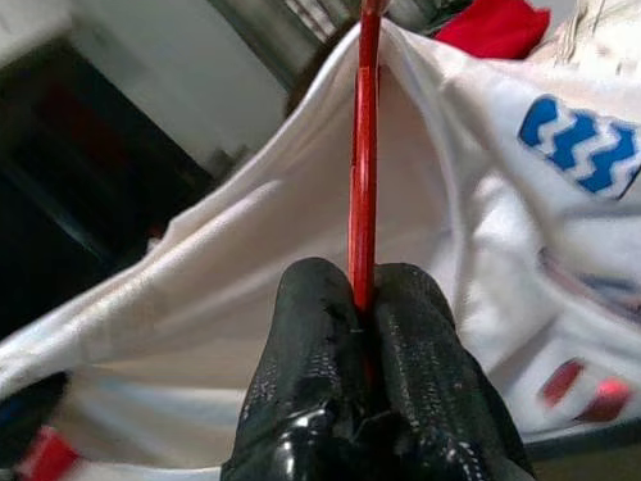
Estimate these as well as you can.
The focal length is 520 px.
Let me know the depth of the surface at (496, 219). 271mm
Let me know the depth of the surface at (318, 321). 71mm
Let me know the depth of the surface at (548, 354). 274mm
